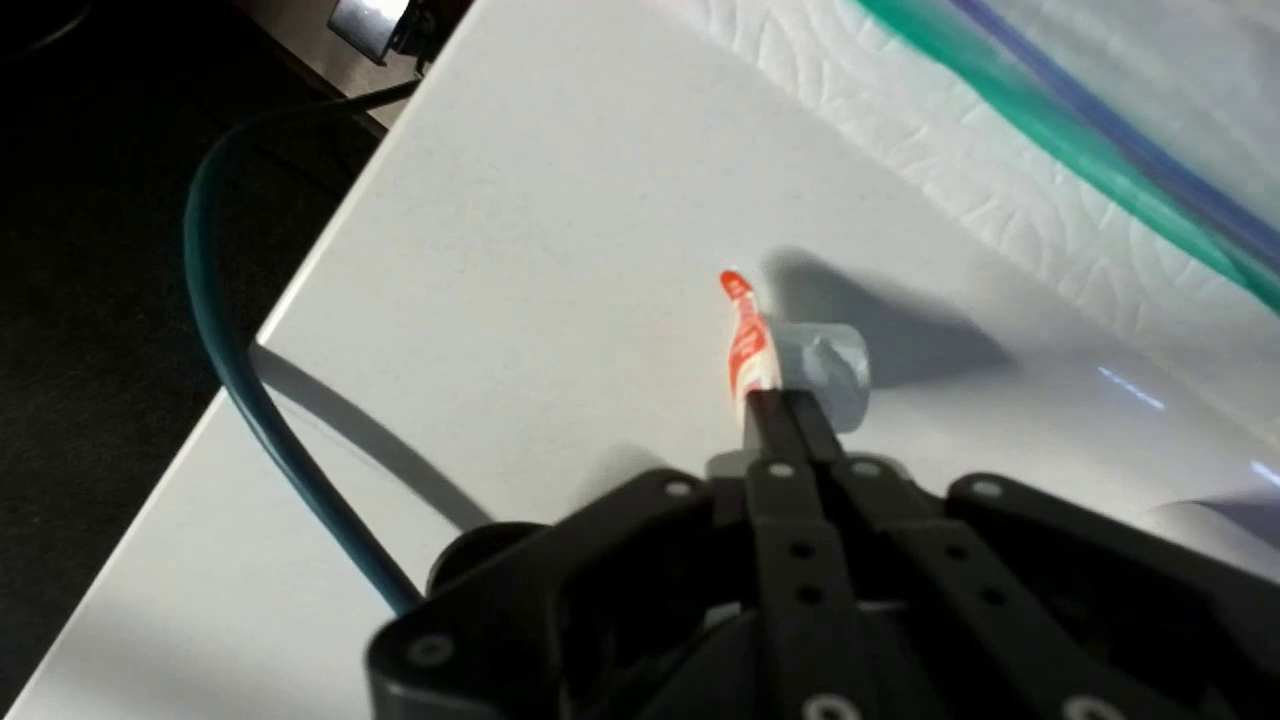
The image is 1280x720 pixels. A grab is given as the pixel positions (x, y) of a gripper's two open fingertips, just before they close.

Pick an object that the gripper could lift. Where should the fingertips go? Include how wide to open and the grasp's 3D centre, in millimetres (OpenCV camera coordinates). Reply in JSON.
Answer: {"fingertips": [[278, 490], [395, 447]], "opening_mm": 40, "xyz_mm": [-91, 31, 215]}

